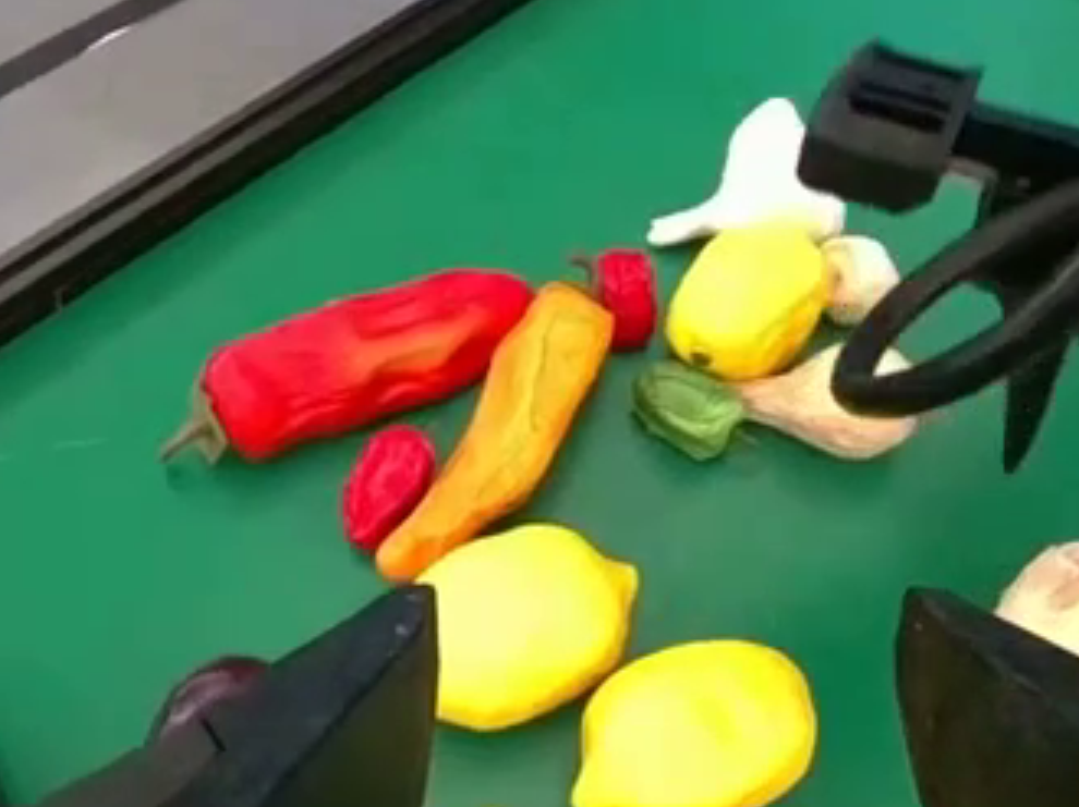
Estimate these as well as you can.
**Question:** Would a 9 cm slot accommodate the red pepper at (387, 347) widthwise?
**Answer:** Yes.

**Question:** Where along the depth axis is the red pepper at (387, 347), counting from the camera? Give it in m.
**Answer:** About 0.341 m.

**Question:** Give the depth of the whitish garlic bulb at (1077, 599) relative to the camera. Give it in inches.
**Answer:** About 12.4 in.

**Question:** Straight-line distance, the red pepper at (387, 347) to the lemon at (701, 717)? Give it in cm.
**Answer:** About 15.6 cm.

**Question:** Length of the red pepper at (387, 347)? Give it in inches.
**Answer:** About 4.5 in.

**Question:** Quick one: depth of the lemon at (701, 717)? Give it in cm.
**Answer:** About 26.6 cm.

